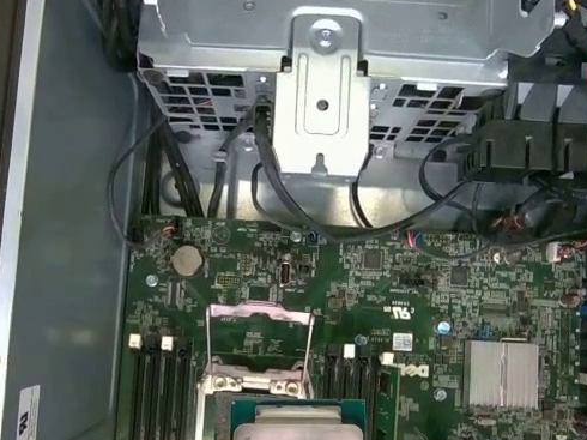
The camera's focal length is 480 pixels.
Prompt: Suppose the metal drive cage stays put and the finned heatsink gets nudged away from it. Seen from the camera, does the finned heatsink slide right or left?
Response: right

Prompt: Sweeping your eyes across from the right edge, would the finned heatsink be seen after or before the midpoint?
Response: before

